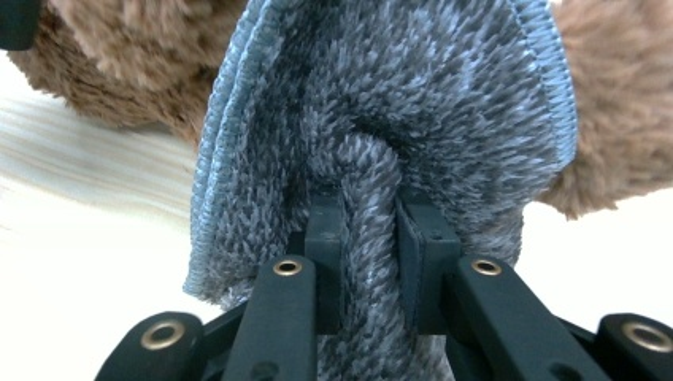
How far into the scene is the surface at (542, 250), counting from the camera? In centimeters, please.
19.4 centimeters
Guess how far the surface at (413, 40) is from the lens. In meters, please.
0.073 meters
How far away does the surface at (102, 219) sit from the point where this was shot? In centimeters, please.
19.1 centimeters
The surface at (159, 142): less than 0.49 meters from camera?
Yes
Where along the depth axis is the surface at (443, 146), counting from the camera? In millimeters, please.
85 millimeters
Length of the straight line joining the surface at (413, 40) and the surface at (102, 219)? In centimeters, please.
19.4 centimeters
